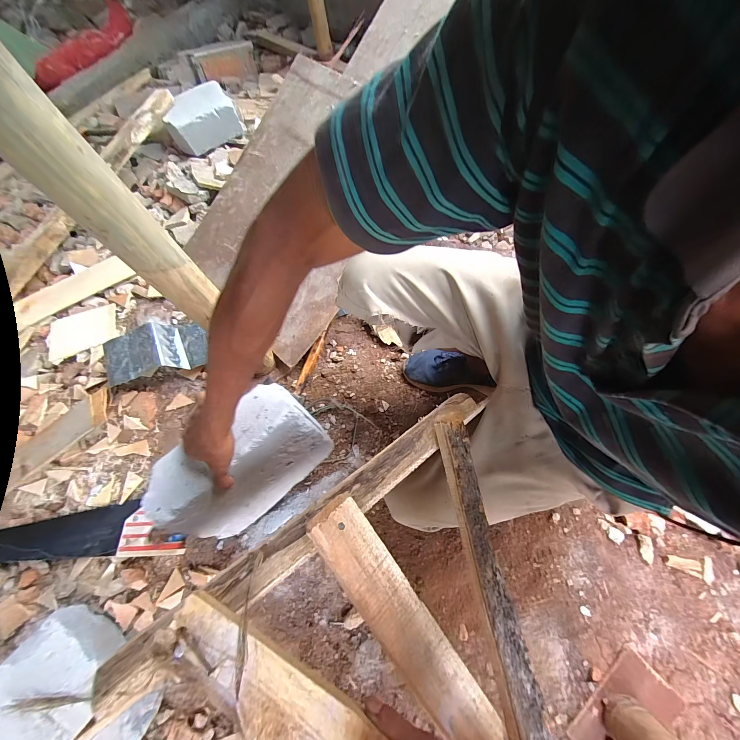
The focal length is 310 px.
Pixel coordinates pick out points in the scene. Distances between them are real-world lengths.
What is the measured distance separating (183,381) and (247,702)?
663 mm

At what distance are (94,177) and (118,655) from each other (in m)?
0.46

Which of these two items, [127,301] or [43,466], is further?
[127,301]

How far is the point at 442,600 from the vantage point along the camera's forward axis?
603 mm

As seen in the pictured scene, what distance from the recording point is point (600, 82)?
4.78 inches

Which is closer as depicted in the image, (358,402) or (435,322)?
(435,322)

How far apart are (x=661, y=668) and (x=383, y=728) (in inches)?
24.71

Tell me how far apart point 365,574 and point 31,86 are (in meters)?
0.54

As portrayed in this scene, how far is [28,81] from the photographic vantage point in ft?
0.86

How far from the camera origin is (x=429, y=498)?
528 mm

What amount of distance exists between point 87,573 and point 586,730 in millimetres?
960

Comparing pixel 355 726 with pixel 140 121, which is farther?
pixel 140 121

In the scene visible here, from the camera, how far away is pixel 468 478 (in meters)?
0.42

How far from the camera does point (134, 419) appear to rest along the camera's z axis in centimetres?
71.0

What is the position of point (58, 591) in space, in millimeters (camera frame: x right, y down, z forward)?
(-603, 429, 608)

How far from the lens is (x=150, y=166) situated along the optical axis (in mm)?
1110

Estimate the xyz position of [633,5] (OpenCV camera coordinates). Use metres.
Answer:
(0.089, -0.124, 0.106)

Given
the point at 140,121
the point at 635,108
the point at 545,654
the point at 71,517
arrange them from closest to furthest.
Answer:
the point at 635,108
the point at 545,654
the point at 71,517
the point at 140,121

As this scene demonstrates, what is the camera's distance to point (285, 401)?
0.50m

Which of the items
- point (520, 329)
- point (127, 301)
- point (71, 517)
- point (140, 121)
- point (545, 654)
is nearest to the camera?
point (520, 329)

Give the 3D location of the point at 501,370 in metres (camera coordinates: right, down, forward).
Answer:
(0.201, 0.000, 0.479)

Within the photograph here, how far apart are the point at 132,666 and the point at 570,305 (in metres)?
0.47

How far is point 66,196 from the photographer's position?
12.25 inches
